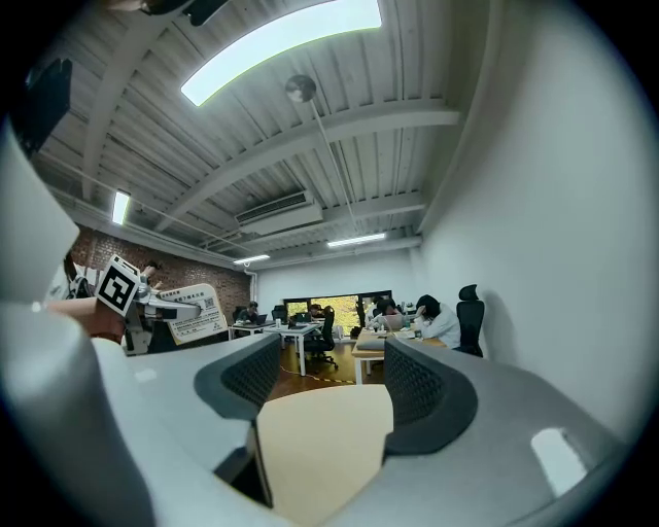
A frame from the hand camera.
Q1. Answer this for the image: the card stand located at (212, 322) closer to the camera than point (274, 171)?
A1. yes

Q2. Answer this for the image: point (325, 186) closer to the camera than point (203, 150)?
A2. no

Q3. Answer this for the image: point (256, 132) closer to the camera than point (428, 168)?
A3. yes

